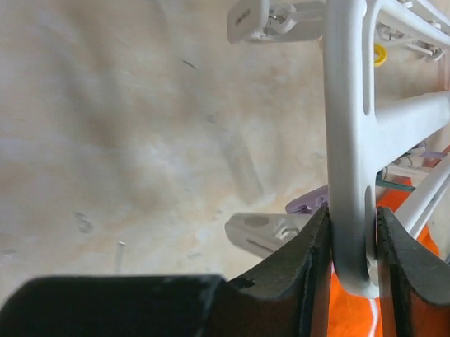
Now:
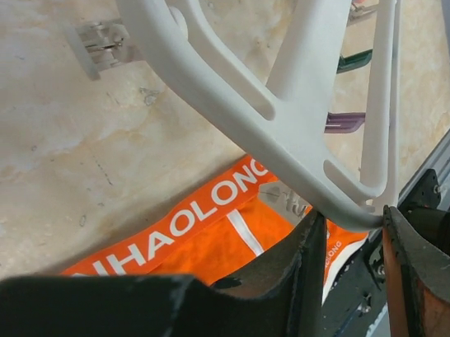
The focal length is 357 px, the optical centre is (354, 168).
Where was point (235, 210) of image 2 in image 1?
hidden
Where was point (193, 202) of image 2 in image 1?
hidden
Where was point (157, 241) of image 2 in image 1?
hidden
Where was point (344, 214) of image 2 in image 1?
moved
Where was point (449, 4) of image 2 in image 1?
out of view
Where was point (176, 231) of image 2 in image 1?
hidden
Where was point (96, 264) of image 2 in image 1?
hidden
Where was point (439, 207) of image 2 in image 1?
out of view
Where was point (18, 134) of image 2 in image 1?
[244, 192]
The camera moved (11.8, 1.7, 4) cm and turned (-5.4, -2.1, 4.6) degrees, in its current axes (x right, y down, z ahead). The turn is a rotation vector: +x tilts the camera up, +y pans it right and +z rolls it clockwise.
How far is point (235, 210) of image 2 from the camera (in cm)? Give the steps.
In image 1: hidden, so can't triangulate
Depth ~ 28.4 cm
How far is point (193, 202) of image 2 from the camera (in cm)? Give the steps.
In image 1: hidden, so can't triangulate
Depth ~ 26.1 cm
